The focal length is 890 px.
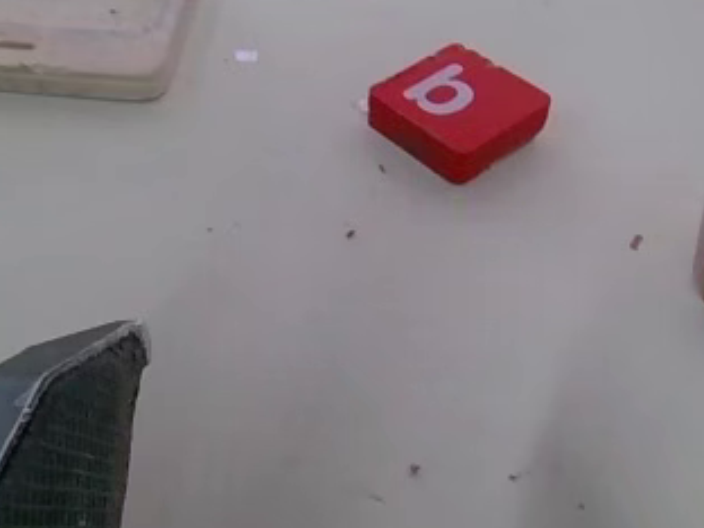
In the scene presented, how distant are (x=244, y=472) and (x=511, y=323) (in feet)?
0.190

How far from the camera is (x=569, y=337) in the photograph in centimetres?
16.4

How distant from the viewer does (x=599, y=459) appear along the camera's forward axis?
0.480 ft

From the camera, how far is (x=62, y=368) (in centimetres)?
7.9

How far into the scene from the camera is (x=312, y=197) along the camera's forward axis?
18.3cm

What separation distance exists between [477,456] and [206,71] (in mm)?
113

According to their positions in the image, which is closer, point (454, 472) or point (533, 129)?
point (454, 472)

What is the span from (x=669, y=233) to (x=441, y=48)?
0.240 feet

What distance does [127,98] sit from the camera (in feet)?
0.646

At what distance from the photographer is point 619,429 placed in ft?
0.494

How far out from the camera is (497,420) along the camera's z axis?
0.150 metres

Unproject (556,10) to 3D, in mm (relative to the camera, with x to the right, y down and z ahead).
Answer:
(53, -65, 234)

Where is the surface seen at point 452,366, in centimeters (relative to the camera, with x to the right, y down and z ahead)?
(1.8, 1.8, 15.7)

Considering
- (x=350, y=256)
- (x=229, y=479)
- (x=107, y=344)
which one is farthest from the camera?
(x=350, y=256)

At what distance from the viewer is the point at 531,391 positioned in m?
0.155

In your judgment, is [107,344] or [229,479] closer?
[107,344]

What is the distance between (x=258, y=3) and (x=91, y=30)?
4.4cm

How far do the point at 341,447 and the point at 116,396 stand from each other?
0.058 metres

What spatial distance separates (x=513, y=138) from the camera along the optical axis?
194 mm

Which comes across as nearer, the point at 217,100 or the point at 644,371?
the point at 644,371

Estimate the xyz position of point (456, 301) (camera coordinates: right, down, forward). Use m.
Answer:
(0.020, 0.007, 0.167)

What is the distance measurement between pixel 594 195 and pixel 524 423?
0.060 meters

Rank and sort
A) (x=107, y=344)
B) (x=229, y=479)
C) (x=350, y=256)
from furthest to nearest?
(x=350, y=256) → (x=229, y=479) → (x=107, y=344)
